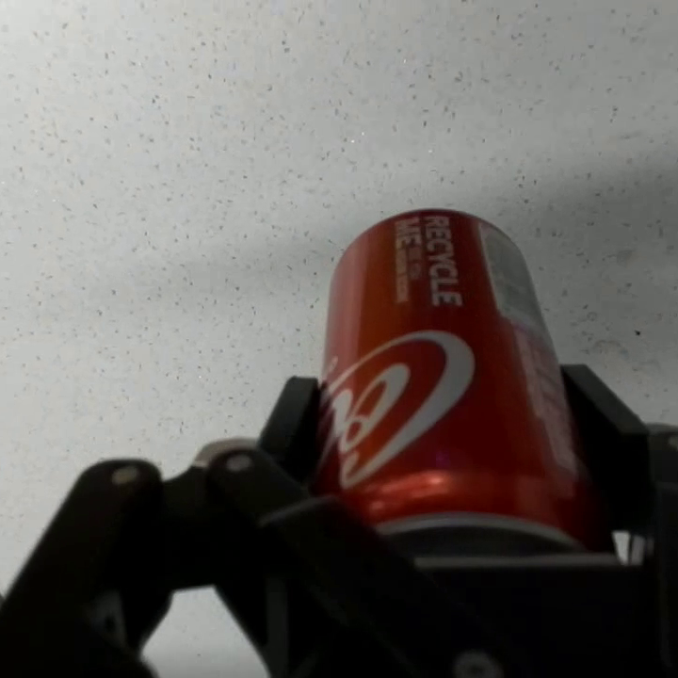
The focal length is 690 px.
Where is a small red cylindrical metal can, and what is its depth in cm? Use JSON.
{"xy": [453, 467], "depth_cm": 11.9}
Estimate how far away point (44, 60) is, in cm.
41.7
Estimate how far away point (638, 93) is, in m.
0.381
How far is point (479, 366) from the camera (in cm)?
13.6
